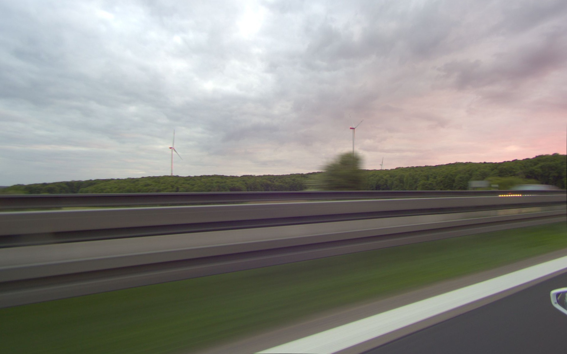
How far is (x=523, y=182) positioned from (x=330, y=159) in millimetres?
32110

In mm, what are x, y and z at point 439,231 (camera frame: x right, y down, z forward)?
(2811, 920, 5317)

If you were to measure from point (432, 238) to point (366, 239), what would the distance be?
1.58 meters

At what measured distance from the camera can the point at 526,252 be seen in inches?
233

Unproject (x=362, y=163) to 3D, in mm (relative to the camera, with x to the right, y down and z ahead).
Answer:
(7711, -1477, 29115)

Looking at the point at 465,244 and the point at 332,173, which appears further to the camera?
the point at 332,173

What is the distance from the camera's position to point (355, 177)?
26401mm

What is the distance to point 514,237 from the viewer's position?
7027 millimetres

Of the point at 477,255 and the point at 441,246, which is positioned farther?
the point at 441,246

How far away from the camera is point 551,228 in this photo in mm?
8429

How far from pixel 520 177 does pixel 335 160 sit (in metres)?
32.0

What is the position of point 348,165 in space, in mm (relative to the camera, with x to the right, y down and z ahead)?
(6085, -1283, 28139)

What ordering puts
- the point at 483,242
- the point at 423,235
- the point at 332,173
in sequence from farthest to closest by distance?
the point at 332,173
the point at 483,242
the point at 423,235

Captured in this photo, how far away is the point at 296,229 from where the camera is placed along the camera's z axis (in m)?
9.08

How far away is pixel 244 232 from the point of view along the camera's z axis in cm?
824

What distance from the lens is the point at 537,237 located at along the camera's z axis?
283 inches

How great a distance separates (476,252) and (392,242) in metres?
2.17

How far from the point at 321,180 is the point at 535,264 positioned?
75.3ft

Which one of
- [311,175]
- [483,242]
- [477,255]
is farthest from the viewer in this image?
[311,175]

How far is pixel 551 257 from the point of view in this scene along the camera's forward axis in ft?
18.9

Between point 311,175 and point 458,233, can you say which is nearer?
point 458,233

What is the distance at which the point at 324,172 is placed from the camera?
89.4ft

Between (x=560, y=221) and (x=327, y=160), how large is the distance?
19012 mm
